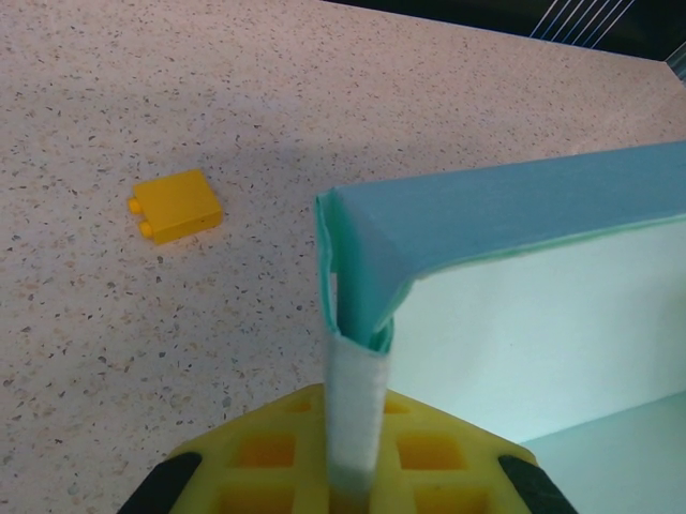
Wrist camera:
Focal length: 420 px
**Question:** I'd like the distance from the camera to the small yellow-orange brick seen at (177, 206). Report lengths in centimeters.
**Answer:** 22.6 cm.

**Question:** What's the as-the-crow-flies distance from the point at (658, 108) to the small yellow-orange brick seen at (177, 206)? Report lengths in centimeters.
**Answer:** 57.7 cm.

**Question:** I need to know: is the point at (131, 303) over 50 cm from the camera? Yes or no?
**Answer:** No.

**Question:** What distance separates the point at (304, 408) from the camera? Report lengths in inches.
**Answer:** 3.1 in.

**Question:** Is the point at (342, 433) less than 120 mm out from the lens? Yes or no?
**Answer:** Yes.

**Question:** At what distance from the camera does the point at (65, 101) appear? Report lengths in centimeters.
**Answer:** 25.4 cm.

